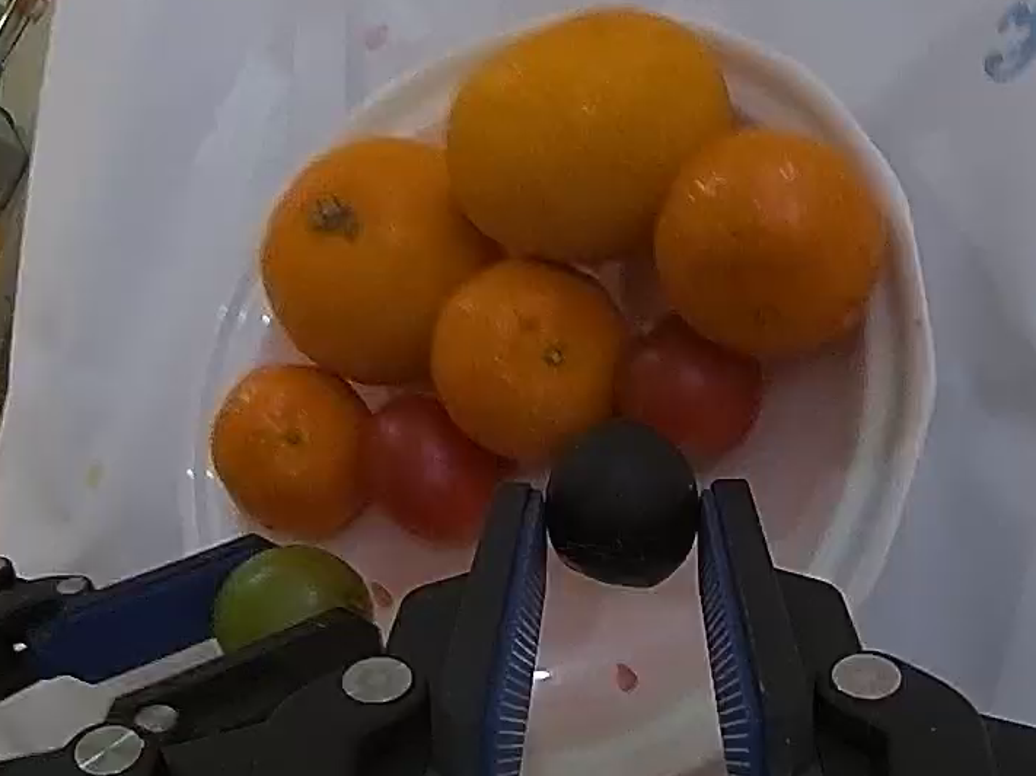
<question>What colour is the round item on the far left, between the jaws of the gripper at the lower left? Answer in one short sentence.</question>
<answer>It is green.</answer>
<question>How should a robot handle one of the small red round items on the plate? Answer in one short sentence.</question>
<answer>Grip it gently so that it isn't squashed or bruised.</answer>
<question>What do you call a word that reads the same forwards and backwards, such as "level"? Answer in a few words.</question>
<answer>A palindrome</answer>
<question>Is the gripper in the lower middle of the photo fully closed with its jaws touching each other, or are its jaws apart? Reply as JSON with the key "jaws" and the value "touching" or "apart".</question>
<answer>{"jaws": "apart"}</answer>
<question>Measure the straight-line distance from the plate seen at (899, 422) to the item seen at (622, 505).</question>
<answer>Around 6.0 centimetres.</answer>
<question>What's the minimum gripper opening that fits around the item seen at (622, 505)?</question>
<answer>Around 2.4 centimetres.</answer>
